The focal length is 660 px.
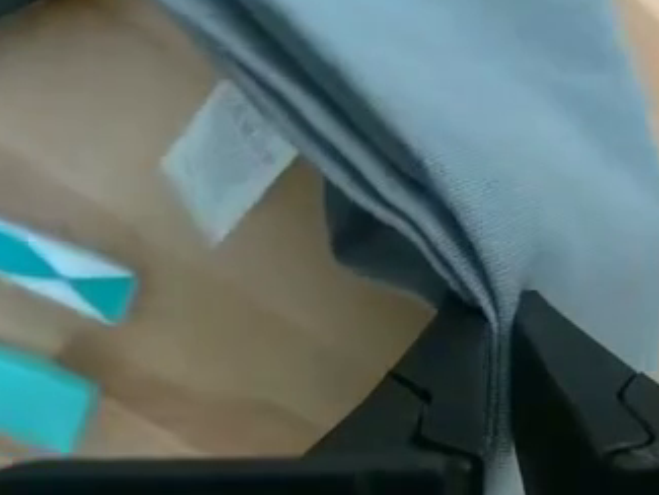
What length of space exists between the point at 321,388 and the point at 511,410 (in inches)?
4.68

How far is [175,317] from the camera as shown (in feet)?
0.68

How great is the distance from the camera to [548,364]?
75mm

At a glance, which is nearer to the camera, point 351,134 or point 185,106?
point 351,134

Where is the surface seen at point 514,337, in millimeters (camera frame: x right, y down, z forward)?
(26, 13, 89)

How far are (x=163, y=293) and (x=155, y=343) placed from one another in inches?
0.62

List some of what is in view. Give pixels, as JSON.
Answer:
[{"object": "grey napkin", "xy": [412, 76]}]

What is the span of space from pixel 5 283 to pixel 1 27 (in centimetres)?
7.0

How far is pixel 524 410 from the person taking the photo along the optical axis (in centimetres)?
8.6

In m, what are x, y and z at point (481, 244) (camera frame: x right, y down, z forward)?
(0.026, 0.000, 0.109)

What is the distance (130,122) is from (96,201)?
2.5cm

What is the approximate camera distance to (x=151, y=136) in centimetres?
19.3

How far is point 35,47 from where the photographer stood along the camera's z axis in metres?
0.19

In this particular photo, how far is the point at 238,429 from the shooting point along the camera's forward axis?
0.21 m

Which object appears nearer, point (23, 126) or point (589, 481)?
point (589, 481)

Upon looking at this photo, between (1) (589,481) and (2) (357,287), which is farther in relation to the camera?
(2) (357,287)

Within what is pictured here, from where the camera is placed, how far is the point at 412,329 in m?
0.20

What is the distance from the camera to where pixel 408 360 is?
80 millimetres
